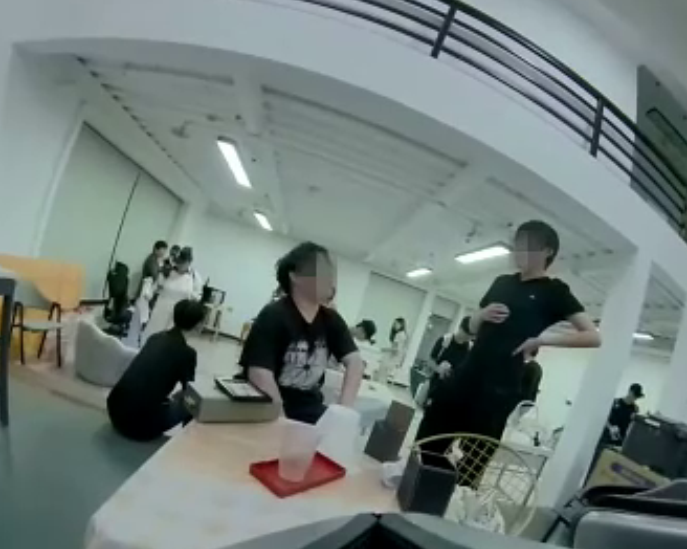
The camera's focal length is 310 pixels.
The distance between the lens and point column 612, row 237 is 216 centimeters.
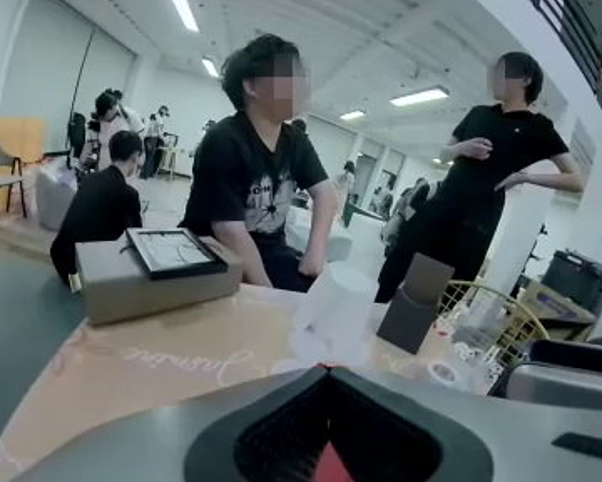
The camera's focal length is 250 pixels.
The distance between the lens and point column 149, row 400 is 21 centimeters.
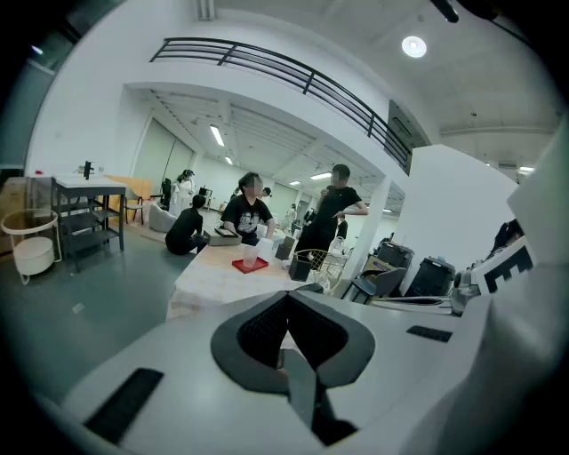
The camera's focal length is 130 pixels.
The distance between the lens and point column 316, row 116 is 165 centimeters.
